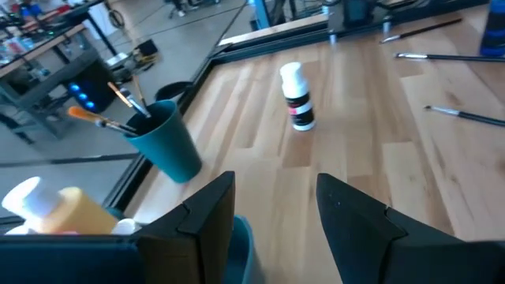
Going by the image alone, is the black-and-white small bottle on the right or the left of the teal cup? Right.
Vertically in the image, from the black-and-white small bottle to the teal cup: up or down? Down.
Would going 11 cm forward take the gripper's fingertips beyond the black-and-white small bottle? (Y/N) N.
